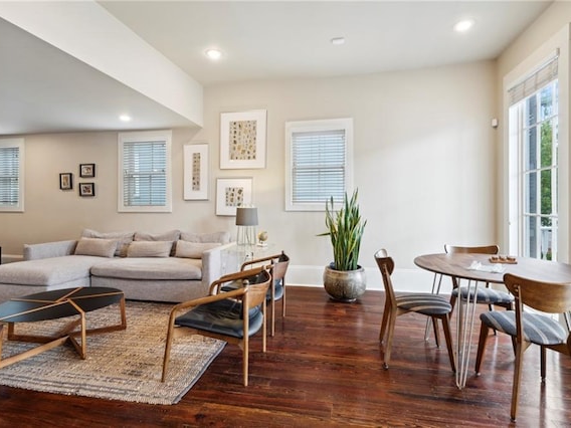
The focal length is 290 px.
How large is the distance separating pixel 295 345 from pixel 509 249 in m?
2.95

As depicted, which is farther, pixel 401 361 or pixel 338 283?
pixel 338 283

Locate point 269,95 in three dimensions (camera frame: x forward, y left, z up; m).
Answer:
(4.51, 0.24, 1.83)

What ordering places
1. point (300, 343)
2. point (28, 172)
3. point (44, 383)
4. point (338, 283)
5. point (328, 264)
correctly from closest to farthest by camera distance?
1. point (44, 383)
2. point (300, 343)
3. point (338, 283)
4. point (328, 264)
5. point (28, 172)

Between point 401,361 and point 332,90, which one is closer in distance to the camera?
point 401,361

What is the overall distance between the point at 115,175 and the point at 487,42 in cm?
573

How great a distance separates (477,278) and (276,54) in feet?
11.0

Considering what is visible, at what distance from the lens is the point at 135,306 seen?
339 centimetres

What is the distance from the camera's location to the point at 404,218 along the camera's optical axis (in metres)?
4.20

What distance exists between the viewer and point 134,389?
1876 mm

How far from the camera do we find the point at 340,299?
3698 mm

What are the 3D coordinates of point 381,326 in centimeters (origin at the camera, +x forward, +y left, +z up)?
(267, -88, -103)

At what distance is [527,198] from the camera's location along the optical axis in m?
3.43

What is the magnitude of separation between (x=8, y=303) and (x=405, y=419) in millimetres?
3040

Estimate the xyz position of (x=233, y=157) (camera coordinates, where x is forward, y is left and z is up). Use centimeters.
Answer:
(463, 83, 90)

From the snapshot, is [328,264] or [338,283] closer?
[338,283]

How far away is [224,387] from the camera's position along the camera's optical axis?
6.27 feet

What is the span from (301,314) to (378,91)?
3290 millimetres

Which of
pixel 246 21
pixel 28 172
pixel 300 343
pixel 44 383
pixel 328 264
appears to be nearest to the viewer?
pixel 44 383

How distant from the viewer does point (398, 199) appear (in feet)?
13.8

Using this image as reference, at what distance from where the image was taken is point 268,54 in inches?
146

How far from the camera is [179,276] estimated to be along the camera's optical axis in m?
3.42

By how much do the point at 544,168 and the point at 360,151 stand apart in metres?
2.08
